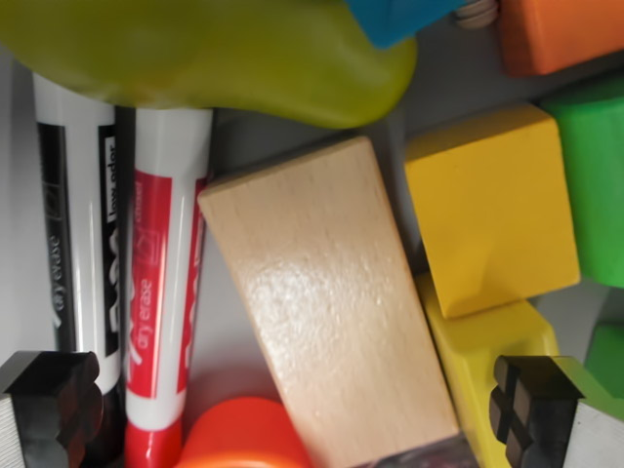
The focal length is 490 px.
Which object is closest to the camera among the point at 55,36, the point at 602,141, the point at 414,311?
the point at 55,36

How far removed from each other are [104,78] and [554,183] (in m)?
0.093

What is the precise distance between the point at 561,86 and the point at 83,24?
0.386 feet

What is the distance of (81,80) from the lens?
0.085m

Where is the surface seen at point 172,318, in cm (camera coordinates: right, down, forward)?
(-3.8, 2.3, 13.7)

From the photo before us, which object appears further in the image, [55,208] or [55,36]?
[55,208]

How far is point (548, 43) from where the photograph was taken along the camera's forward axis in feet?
0.364

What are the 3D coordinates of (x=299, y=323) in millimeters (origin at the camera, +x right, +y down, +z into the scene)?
(-3, 24, 131)

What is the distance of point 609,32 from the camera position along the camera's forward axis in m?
0.110

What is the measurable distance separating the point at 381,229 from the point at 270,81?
0.152 feet

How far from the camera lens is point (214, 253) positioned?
146 millimetres

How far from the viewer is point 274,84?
98 mm

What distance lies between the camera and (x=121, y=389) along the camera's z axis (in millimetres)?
150

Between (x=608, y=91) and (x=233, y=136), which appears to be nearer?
(x=608, y=91)

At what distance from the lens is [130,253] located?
5.64 inches

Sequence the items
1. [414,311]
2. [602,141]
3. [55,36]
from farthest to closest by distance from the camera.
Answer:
[414,311] → [602,141] → [55,36]

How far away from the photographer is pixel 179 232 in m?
0.130

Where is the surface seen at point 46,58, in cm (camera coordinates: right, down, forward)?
(-4.3, -2.9, 8.2)

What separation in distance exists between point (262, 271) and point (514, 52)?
84 millimetres

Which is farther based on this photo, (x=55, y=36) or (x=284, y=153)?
(x=284, y=153)

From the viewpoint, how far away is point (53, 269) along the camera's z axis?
0.131 meters

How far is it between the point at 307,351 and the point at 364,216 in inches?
1.58
